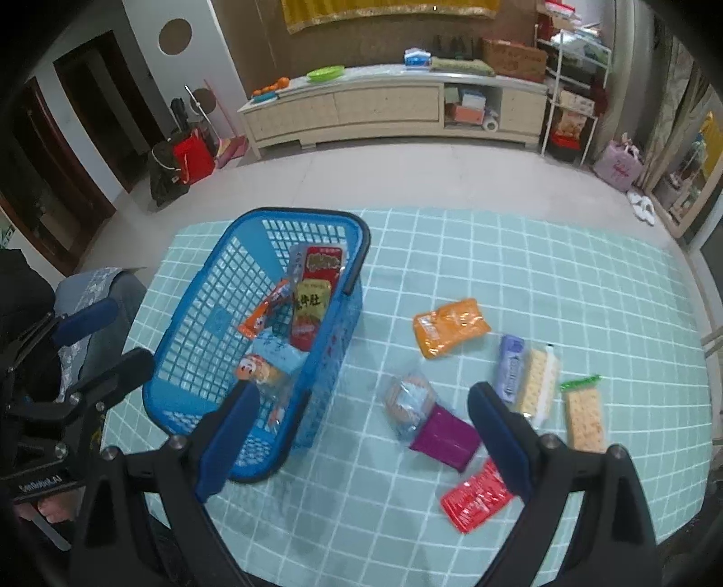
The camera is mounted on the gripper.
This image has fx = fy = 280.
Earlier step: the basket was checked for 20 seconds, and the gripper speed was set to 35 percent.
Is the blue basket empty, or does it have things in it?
Partly filled with packets
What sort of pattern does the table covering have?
It has a grid of pale lines forming squares.
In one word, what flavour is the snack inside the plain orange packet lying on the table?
Unknown
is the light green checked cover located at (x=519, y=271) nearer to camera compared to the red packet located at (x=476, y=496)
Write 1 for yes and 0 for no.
0
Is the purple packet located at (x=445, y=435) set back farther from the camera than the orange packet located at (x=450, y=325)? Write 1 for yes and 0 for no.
0
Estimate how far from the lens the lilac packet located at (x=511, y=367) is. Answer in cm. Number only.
26.9
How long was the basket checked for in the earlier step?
The basket was checked for 20 seconds.
